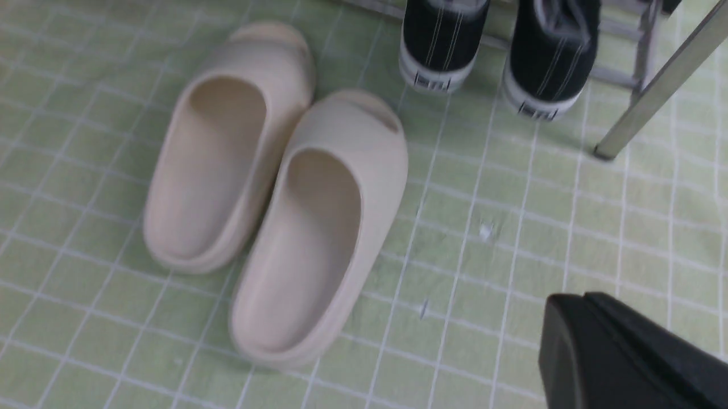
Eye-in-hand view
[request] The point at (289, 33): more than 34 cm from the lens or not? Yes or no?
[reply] yes
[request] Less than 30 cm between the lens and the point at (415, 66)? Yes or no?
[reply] no
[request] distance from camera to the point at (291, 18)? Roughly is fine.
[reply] roughly 61 cm
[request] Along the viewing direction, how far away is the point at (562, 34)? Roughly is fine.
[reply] roughly 40 cm
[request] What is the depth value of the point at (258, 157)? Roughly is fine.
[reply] roughly 46 cm
